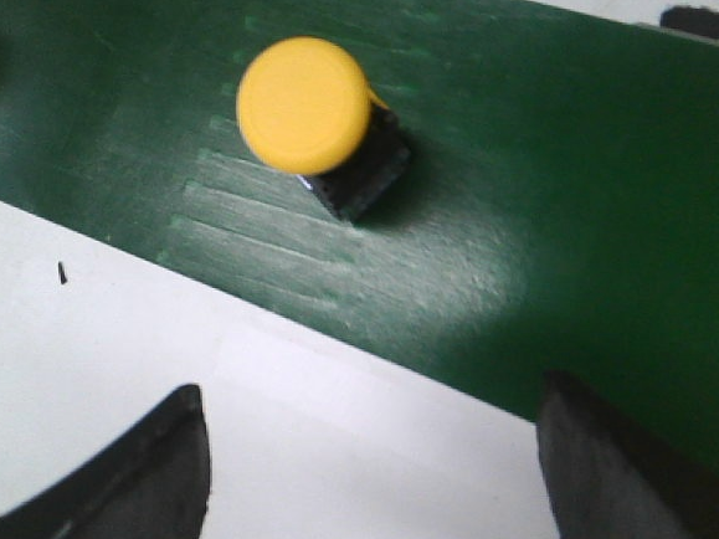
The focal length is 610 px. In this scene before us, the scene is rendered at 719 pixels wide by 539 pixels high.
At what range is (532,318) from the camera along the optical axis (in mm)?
224

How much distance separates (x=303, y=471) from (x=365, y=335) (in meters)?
0.10

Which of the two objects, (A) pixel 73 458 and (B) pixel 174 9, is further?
(A) pixel 73 458

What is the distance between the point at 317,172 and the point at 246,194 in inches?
3.78

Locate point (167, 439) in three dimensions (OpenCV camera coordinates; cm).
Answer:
(-2.9, 2.5, 9.3)

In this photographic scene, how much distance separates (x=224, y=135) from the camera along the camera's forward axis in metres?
0.26

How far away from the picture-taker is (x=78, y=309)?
33.6cm

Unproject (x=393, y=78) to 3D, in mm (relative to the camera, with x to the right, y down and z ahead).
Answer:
(13, -76, 242)

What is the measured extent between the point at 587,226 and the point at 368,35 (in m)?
0.11

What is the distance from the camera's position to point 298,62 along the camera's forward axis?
0.513 feet

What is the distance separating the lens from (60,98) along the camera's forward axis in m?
0.27

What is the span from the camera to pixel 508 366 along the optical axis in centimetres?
22.5

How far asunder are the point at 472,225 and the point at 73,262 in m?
0.23

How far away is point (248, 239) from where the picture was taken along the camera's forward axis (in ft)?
0.82

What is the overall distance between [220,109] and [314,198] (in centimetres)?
5.7

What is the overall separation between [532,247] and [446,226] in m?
0.03

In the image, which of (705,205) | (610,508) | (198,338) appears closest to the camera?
(610,508)

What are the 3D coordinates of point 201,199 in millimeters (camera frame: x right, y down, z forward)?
(-66, -29, 255)

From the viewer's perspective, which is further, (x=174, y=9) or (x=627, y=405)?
(x=174, y=9)

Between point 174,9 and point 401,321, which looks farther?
point 174,9

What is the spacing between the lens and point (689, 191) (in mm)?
217

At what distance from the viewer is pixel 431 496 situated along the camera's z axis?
0.955 feet

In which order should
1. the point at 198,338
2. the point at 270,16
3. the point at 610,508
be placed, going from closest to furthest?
1. the point at 610,508
2. the point at 270,16
3. the point at 198,338
